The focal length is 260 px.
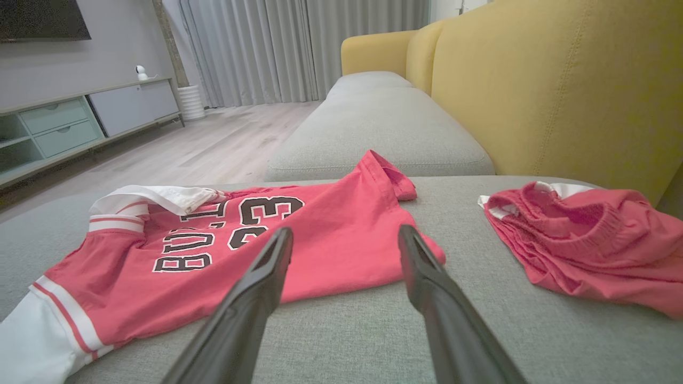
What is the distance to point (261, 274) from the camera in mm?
81

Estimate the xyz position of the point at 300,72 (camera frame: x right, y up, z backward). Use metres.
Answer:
(-0.540, 1.806, -3.355)

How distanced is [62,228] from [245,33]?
370.5 centimetres

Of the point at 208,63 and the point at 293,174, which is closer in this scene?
the point at 293,174

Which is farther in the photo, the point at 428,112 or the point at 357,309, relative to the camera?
the point at 428,112

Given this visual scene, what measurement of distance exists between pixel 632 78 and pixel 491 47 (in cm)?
35.7

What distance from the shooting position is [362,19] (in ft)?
9.83

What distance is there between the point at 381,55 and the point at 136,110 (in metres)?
2.22

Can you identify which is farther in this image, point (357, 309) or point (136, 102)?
point (136, 102)

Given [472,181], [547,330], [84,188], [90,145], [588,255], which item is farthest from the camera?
[90,145]

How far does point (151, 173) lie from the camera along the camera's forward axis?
5.329 ft

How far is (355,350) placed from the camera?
0.18 meters

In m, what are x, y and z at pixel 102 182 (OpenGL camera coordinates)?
(-1.488, 0.189, -1.583)

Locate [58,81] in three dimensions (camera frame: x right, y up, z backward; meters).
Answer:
(-2.084, 0.969, -1.800)

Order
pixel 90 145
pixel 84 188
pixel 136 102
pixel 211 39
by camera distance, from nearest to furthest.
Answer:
pixel 84 188, pixel 90 145, pixel 136 102, pixel 211 39

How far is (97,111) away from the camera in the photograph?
1843mm

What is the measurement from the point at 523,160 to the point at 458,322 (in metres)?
0.60

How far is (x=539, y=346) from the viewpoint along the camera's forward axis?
17.3cm

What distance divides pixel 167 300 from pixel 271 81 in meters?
3.81

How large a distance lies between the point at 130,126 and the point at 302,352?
8.981 ft

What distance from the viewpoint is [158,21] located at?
102.68 inches

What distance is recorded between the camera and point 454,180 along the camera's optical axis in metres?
0.41

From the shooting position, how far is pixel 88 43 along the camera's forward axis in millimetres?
2012
